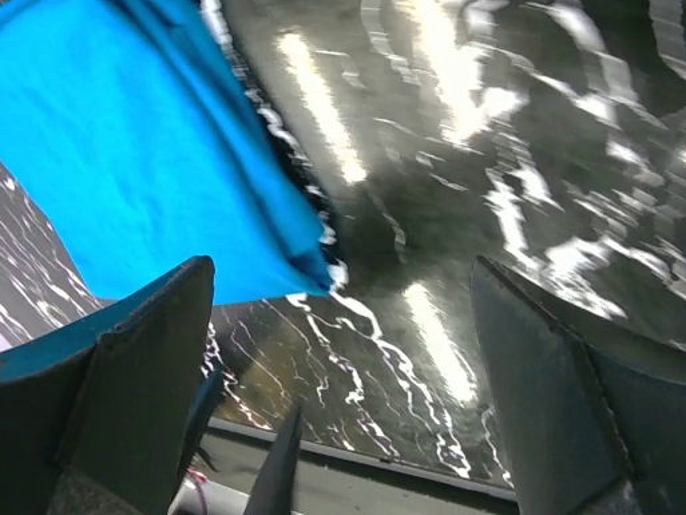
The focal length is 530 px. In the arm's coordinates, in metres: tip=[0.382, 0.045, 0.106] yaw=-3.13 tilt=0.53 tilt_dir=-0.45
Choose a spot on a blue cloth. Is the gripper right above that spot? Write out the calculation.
Blue cloth: pixel (95, 83)
Spot straight below the gripper: (450, 121)
Error right in the image ~ -0.172 m
Error up in the image ~ -0.004 m
Image right, in the arm's axes = (cos(yaw), sin(yaw)) = (cos(-3.13), sin(-3.13)) = (-1.000, -0.012)
Image up, in the arm's axes = (-sin(yaw), cos(yaw)) = (0.012, -1.000)
Move = error right * image right + error up * image up = -0.172 * (-1.000, -0.012) + (-0.004) * (0.012, -1.000) = (0.172, 0.006) m
Target = tip + move = (0.382, 0.045) + (0.172, 0.006) = (0.554, 0.051) m
Distance to move = sqrt(0.172**2 + 0.006**2) = 0.172 m
Lined up (within 0.02 m)? 0.172 >= 0.02, so no
